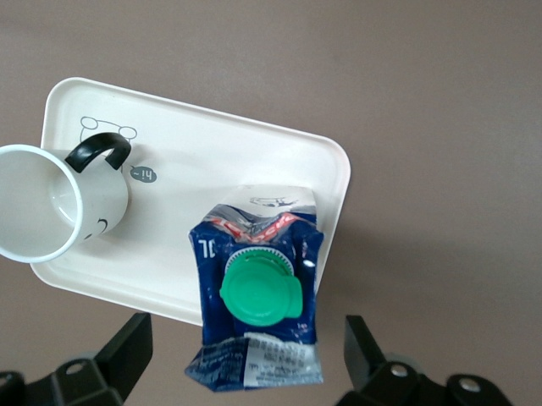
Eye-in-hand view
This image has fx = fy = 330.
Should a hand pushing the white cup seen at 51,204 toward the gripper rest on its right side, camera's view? no
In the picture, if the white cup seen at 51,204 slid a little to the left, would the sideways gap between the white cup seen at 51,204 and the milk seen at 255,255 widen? yes
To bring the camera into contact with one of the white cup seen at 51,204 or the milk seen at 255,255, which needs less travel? the milk
